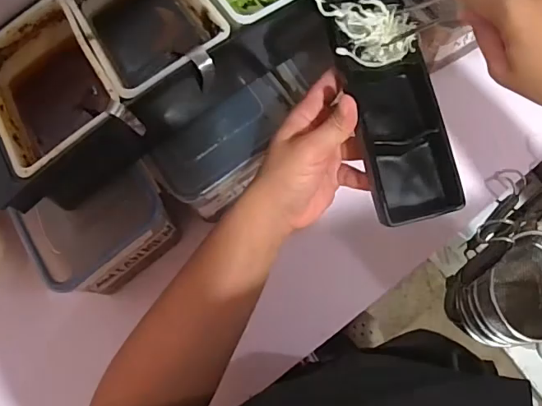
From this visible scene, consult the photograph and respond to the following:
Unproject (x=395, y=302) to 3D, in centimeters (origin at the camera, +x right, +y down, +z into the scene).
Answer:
(32.6, 26.5, 129.1)

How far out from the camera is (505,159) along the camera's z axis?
0.504m

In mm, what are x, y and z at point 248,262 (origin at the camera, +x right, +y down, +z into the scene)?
(-17, 43, 364)

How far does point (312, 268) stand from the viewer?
485 millimetres

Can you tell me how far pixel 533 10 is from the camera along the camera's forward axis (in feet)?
0.775

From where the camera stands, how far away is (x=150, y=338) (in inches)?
13.35

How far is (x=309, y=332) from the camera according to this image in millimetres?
470

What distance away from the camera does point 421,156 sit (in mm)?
367

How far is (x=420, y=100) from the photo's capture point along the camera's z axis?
372mm

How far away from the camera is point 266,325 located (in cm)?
47.3

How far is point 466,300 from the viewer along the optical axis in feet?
1.951

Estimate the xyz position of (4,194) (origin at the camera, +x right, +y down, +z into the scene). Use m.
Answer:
(-0.185, -0.008, 0.312)
